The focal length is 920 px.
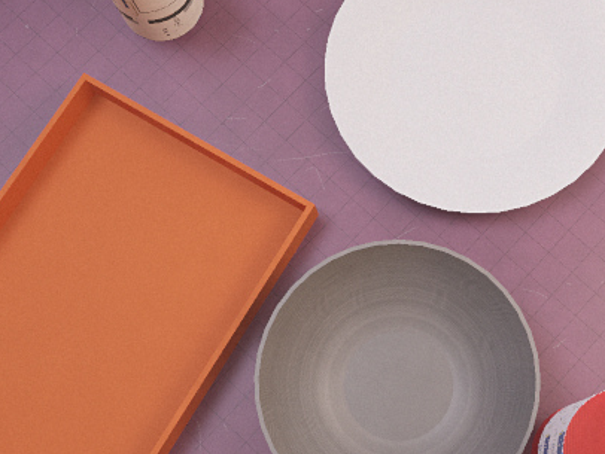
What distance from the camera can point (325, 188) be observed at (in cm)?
72.5

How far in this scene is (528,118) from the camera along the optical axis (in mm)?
716

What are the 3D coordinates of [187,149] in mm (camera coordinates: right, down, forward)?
(-89, -60, 743)

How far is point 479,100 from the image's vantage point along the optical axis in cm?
72.4

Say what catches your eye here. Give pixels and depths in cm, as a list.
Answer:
- bowl (397, 383): 67.6 cm
- plate (476, 72): 73.1 cm
- tray (84, 320): 71.7 cm

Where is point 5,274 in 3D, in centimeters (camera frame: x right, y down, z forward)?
(-22.4, 3.7, 73.4)

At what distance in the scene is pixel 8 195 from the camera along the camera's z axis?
2.390 feet

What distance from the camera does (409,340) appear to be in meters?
0.683

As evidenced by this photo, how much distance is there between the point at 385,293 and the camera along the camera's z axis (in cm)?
68.0

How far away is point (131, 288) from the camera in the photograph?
719mm

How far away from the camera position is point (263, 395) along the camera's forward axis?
63.3 cm
